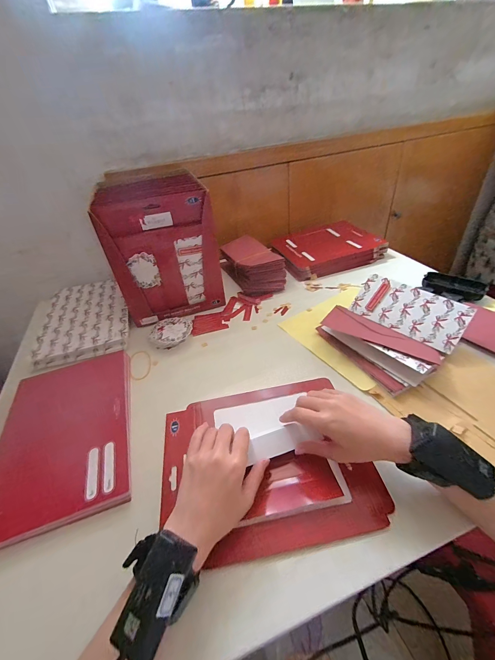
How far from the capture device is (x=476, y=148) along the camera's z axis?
3.439 feet

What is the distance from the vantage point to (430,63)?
30.84 inches

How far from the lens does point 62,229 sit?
2.225 feet

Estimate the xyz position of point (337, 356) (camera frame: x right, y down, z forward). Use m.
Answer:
(0.154, 0.046, 0.474)

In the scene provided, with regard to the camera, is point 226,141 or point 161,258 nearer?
point 161,258

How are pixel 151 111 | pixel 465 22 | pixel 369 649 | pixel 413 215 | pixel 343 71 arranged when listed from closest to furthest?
pixel 369 649
pixel 151 111
pixel 343 71
pixel 465 22
pixel 413 215

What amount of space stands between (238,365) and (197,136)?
55.8 cm

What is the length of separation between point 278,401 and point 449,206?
1308mm

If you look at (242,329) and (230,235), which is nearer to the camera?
(242,329)

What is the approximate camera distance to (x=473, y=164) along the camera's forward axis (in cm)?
108.7

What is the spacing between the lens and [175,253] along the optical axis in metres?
0.53

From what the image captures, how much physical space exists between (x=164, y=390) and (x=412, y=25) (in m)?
1.05

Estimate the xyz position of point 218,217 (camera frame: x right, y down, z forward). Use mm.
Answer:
(-82, -319, 785)

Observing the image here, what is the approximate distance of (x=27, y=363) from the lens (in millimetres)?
512

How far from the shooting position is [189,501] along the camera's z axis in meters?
0.27

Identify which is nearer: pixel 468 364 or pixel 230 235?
pixel 468 364

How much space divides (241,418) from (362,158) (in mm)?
860

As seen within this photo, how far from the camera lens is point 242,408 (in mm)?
419

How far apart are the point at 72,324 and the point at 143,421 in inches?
11.84

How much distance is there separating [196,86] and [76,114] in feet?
0.86

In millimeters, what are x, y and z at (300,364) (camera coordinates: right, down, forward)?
(92, 60, 479)

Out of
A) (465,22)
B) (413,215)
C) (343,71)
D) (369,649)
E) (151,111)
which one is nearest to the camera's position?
(369,649)

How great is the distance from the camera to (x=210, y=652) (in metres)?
0.25
